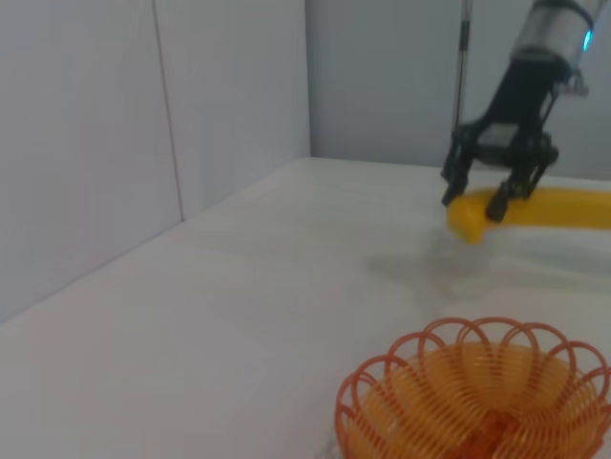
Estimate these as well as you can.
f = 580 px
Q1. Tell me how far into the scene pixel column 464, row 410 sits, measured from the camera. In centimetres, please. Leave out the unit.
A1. 34.6

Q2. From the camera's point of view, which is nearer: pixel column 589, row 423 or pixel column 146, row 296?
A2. pixel column 589, row 423

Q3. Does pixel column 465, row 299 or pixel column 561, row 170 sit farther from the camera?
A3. pixel column 561, row 170

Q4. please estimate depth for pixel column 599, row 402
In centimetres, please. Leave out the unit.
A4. 31.8

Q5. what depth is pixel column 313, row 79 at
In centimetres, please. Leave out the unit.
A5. 96.0

